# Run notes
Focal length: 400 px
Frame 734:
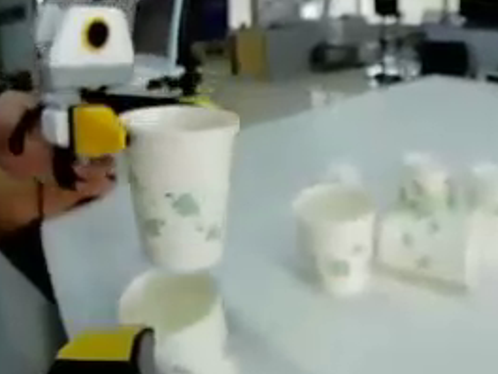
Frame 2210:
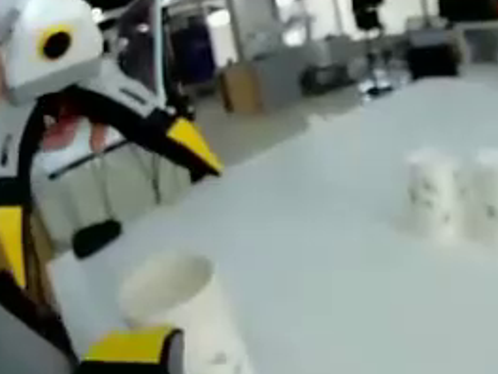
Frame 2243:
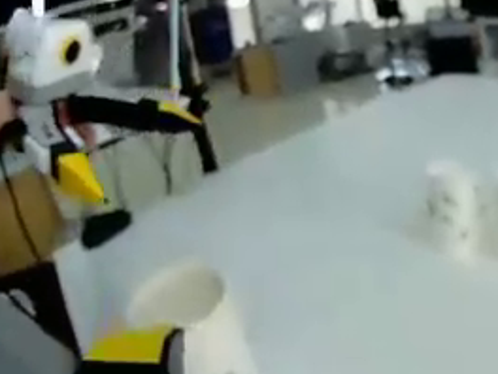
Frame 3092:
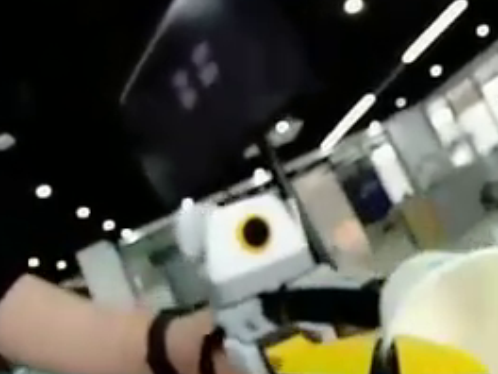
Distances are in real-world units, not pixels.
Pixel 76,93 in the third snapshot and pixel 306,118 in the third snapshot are 4.02 m apart.
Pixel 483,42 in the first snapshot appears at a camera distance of 3.57 m.
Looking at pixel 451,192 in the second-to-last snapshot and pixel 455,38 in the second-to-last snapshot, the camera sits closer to pixel 451,192 in the second-to-last snapshot.
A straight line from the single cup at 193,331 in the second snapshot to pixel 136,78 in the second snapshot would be 0.68 m long.
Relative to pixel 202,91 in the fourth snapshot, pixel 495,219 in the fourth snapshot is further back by 3.60 m.
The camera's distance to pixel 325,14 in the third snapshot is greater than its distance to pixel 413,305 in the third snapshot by 5.43 m.
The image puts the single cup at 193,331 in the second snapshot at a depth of 0.23 m.
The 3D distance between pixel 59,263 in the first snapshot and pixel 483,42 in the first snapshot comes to 4.45 m.
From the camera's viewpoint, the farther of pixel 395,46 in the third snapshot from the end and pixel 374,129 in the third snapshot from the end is pixel 395,46 in the third snapshot from the end.
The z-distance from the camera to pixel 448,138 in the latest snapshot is 5.13 m.
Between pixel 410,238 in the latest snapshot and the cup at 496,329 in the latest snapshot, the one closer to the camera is the cup at 496,329 in the latest snapshot.
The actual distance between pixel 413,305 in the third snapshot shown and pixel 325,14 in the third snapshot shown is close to 6.17 m.
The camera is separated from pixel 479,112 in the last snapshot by 4.76 m.
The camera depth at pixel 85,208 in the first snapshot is 0.60 m.
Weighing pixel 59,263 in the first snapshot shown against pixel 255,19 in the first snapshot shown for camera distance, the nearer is pixel 59,263 in the first snapshot shown.
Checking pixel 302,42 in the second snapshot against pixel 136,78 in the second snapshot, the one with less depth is pixel 136,78 in the second snapshot.
